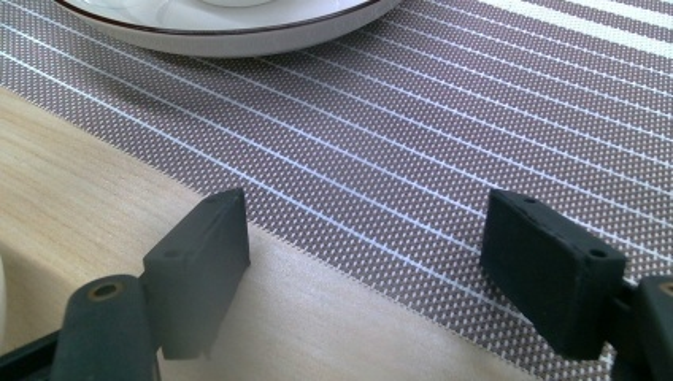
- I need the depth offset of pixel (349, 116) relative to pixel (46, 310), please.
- 1.4 in
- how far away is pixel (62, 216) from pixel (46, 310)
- 1.2 in
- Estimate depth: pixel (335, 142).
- 5.0 in
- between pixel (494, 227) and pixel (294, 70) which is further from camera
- Pixel (294, 70)
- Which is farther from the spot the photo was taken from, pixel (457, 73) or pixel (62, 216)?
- Pixel (457, 73)
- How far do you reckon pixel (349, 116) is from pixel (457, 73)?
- 2.0 in
